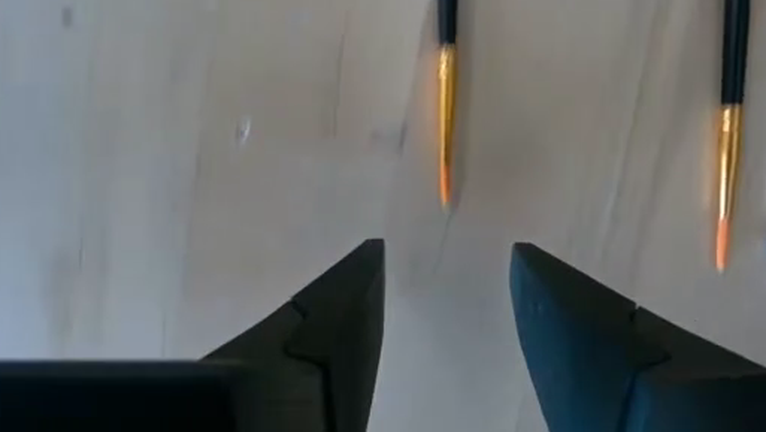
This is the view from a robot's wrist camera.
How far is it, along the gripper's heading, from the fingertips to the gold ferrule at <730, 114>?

approx. 0.019 m

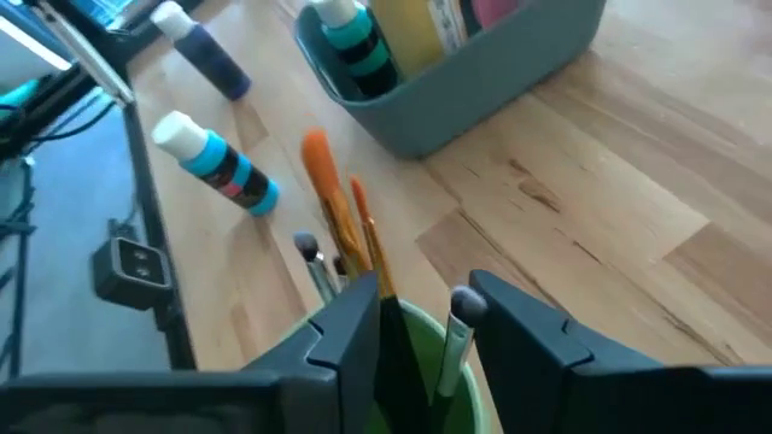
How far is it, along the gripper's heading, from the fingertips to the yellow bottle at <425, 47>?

approx. 0.156 m

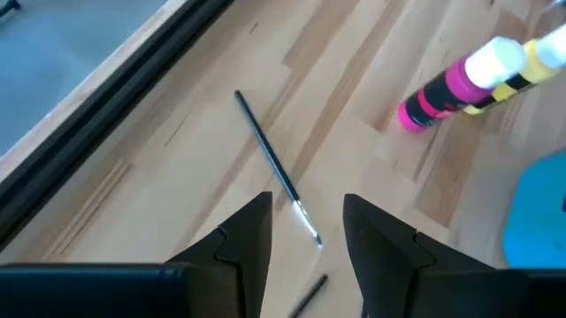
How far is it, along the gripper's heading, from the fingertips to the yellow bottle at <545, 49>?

approx. 0.129 m

